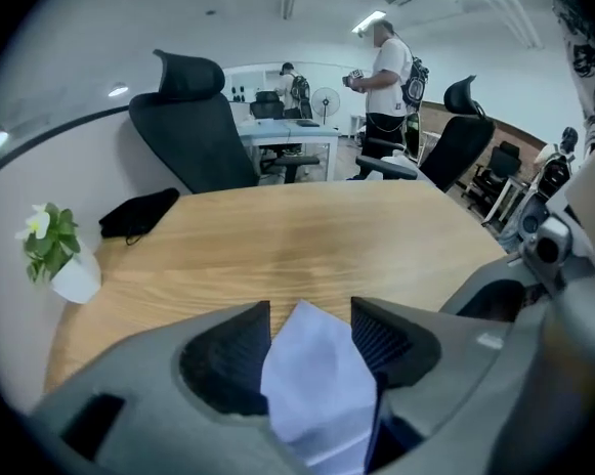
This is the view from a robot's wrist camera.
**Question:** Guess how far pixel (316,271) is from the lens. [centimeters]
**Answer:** Approx. 16.7 cm

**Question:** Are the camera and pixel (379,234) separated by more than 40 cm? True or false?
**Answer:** False

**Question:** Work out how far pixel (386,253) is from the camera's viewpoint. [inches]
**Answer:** Approx. 7.0 in

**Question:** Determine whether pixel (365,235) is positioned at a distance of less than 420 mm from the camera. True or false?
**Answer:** True

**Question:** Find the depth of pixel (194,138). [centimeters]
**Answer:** Approx. 37.5 cm

